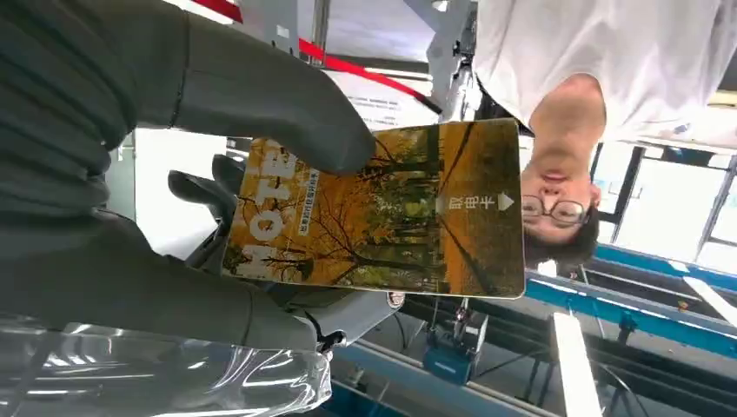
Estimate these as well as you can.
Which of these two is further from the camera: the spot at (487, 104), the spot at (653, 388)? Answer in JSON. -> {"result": "spot at (653, 388)"}
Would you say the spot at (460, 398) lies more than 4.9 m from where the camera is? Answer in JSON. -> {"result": false}
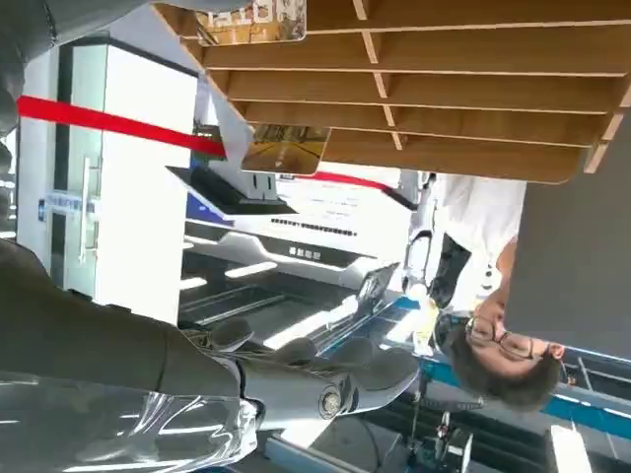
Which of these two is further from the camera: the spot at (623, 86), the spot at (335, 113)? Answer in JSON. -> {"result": "spot at (335, 113)"}
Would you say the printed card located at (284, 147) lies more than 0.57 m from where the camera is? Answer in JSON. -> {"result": false}
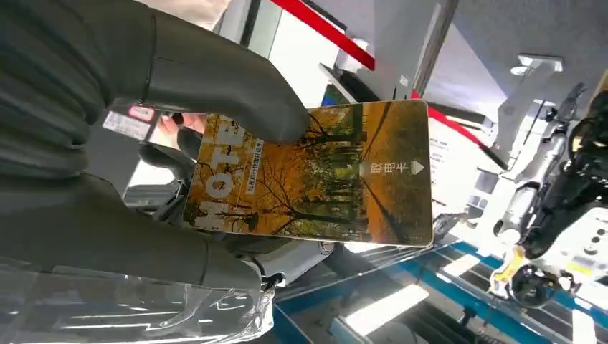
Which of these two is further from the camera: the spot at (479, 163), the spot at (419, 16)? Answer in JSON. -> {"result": "spot at (479, 163)"}
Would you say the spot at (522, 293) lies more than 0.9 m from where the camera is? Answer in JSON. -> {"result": true}
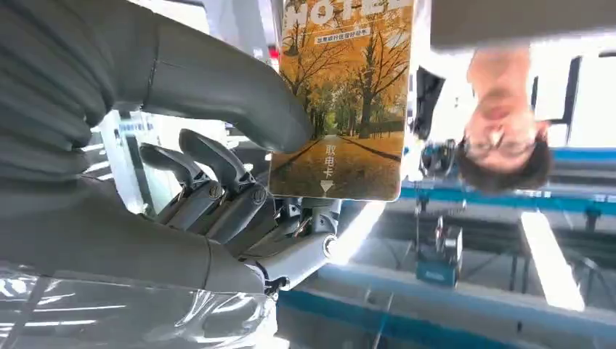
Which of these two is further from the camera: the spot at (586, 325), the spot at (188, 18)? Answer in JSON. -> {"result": "spot at (188, 18)"}
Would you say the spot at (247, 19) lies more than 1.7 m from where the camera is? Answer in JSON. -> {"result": false}
